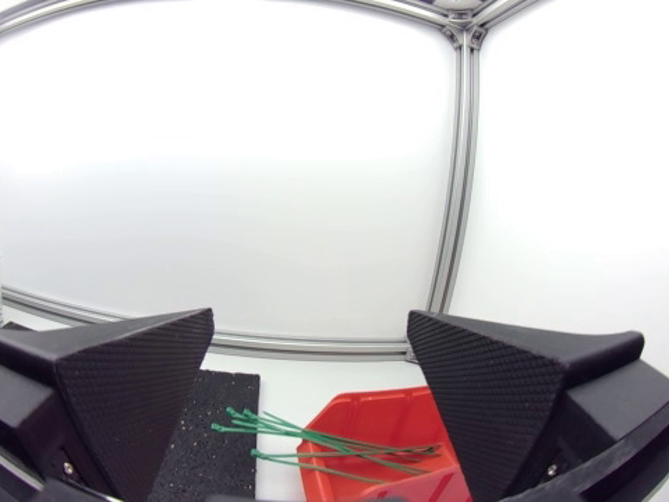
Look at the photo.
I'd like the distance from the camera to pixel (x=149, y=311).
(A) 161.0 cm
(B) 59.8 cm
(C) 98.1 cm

(B)

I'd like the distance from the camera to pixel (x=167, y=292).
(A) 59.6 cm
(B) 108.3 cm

(A)

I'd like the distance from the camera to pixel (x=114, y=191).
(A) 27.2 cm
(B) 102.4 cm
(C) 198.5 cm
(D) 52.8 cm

(D)

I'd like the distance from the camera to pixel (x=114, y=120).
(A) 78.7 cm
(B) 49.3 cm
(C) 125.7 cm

(B)

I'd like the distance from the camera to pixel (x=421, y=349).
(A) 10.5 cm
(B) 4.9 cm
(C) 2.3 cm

(A)

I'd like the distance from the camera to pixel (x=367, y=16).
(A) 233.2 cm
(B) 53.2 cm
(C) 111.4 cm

(B)

